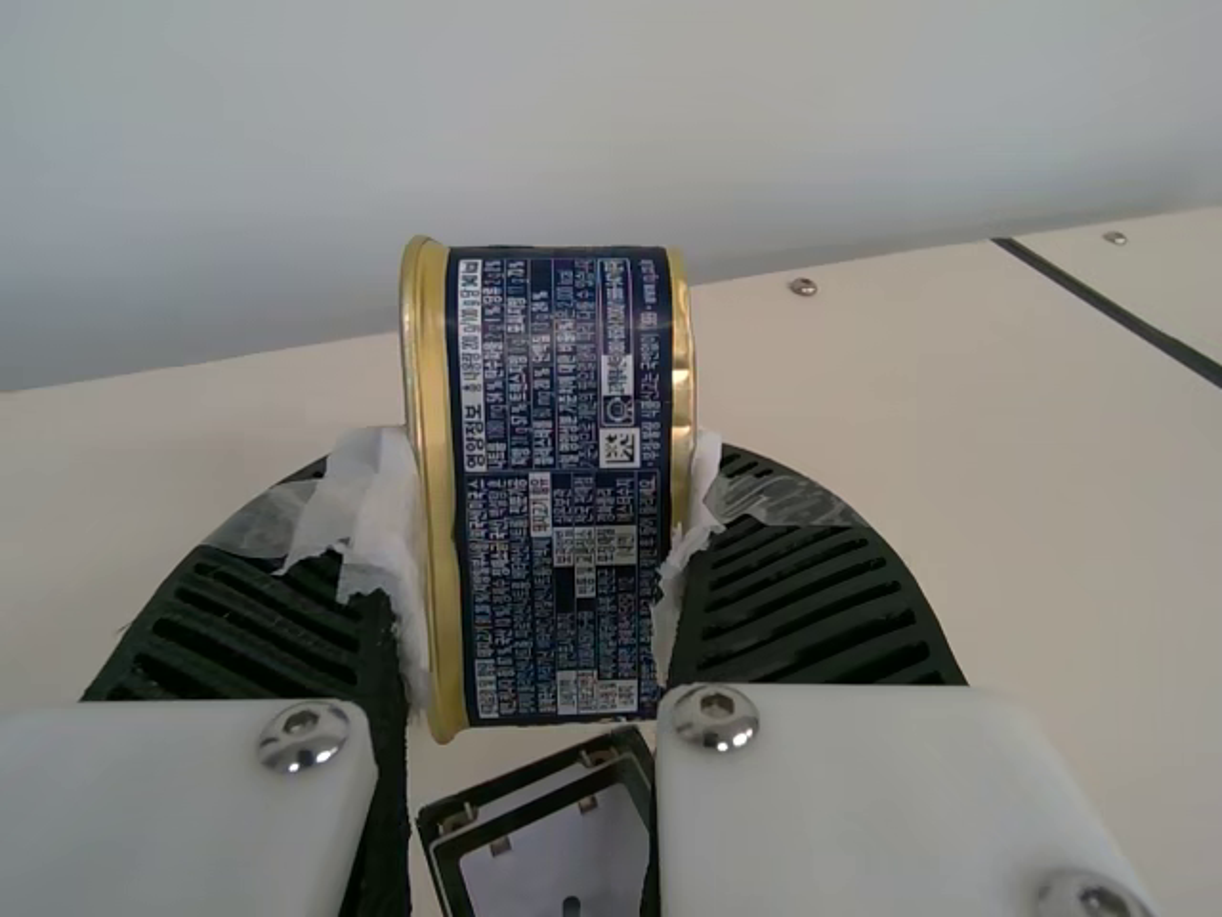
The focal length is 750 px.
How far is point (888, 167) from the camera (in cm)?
45.0
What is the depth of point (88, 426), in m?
0.26
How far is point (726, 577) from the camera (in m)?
0.10
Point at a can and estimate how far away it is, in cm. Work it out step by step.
Pixel: (558, 490)
Opposite edges: (545, 249), (560, 722)
Apparent span = √((560 − 545)² + (722 − 249)²) = 473 px
True span ≈ 7.9 cm
Depth = focal length × true span ÷ apparent span = 750 × 7.9 ÷ 473 = 12.5 cm
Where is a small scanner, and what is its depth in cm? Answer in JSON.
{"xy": [566, 843], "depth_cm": 18.9}
